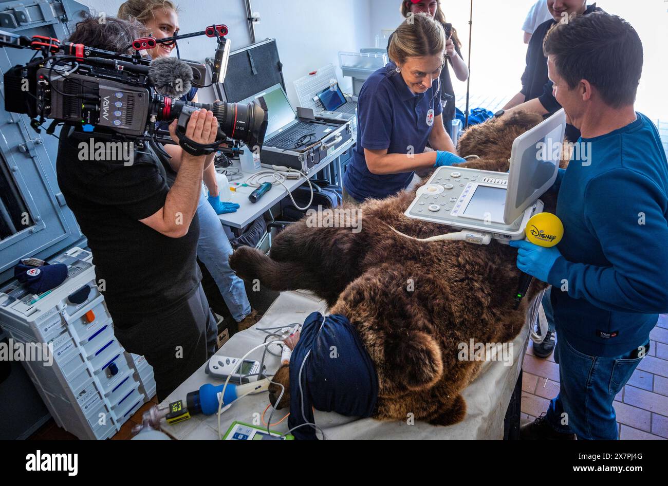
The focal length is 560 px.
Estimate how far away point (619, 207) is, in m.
1.292
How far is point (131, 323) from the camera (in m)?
1.812
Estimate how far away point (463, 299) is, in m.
1.416
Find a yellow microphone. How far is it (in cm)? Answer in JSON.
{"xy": [540, 238], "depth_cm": 141.5}
